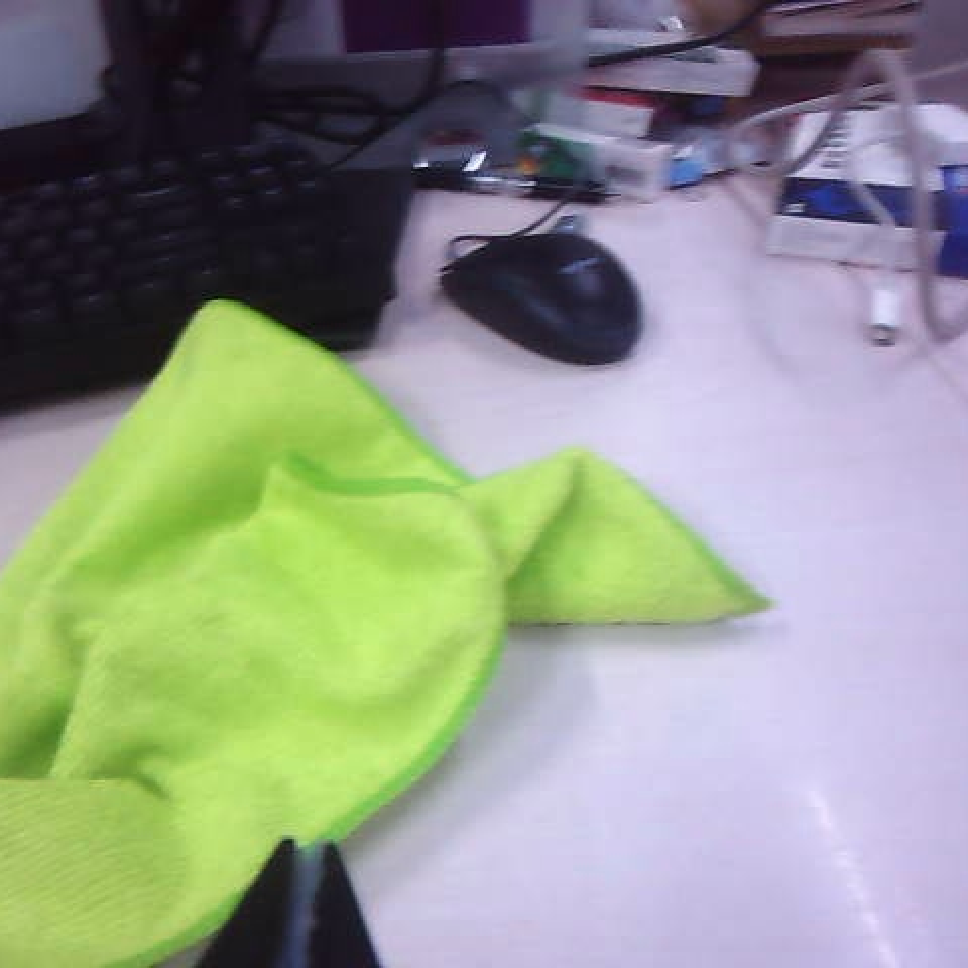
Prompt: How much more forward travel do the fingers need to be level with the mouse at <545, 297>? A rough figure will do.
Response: Estimated 32 cm.

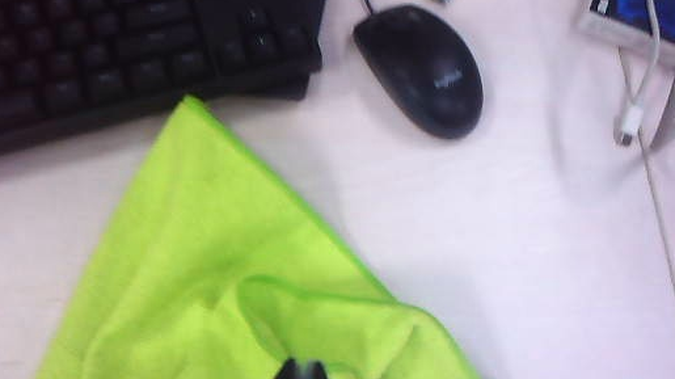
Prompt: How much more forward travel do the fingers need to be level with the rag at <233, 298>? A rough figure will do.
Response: Estimated 16 cm.

